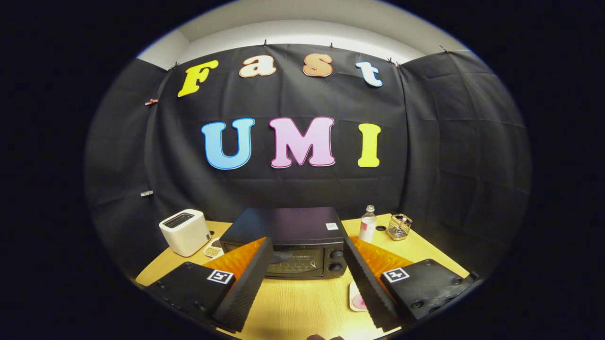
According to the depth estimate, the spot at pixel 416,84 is 30.5 inches from the camera.
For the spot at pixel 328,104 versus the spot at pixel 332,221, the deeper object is the spot at pixel 328,104.
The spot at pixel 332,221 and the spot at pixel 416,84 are 52.7 inches apart.
